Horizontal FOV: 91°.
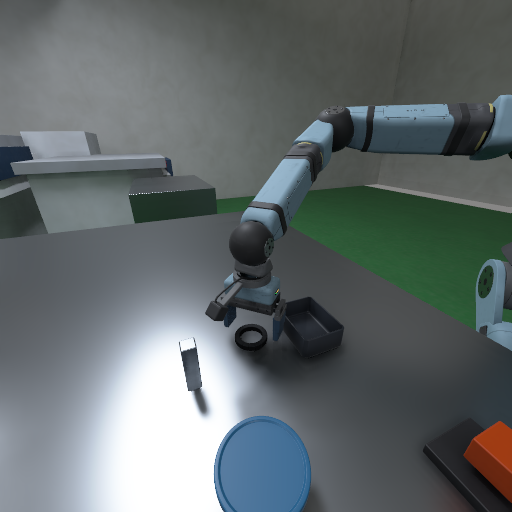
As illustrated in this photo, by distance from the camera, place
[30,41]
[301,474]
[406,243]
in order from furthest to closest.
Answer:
[30,41]
[406,243]
[301,474]

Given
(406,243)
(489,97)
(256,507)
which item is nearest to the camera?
(256,507)

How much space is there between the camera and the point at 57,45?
3.855m

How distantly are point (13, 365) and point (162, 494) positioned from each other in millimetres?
386

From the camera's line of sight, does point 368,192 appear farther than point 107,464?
Yes

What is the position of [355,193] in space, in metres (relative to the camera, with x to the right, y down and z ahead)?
(2.448, -1.538, 6.120)

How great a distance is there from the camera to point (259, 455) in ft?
0.911

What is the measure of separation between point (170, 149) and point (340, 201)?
12.046ft

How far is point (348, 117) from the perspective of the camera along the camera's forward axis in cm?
57.2

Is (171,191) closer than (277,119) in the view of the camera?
Yes

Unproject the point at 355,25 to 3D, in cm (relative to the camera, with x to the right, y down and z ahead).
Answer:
(216.8, -502.2, 542.0)

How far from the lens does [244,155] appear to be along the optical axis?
5.577 metres

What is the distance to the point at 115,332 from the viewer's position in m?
0.533

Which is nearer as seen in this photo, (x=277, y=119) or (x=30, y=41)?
(x=30, y=41)

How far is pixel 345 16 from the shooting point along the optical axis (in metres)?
5.273

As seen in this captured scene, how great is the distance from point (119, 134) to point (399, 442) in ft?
18.399

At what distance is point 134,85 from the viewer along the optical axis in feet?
14.399

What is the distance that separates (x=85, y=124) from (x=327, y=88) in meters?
5.061

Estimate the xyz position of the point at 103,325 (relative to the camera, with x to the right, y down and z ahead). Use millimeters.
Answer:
(-340, 155, 554)

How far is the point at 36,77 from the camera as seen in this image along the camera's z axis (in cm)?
390.0

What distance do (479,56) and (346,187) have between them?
3370 millimetres

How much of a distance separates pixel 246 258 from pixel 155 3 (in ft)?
19.012

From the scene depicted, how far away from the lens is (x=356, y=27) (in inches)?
214.31
